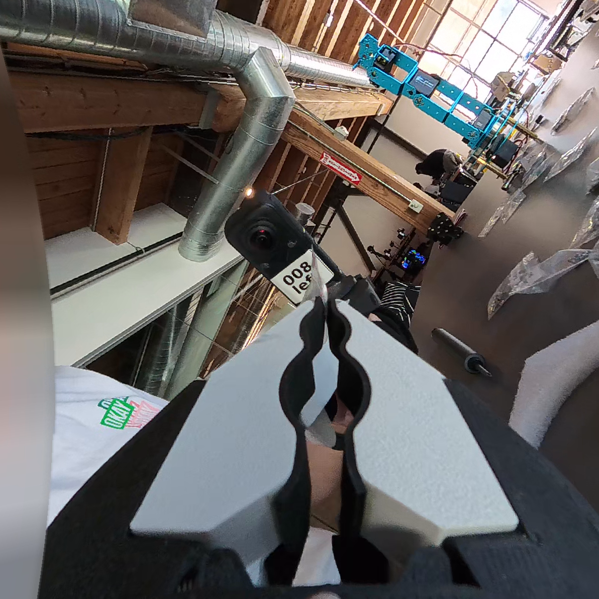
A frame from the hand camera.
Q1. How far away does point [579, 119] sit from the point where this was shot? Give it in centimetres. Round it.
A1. 49 centimetres

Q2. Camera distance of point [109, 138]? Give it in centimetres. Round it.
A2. 265 centimetres

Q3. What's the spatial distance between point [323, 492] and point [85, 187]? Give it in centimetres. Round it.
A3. 377 centimetres

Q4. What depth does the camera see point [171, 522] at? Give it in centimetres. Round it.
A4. 6 centimetres

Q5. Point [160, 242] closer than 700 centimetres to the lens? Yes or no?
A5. yes

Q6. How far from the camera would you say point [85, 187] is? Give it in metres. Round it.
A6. 3.54 metres

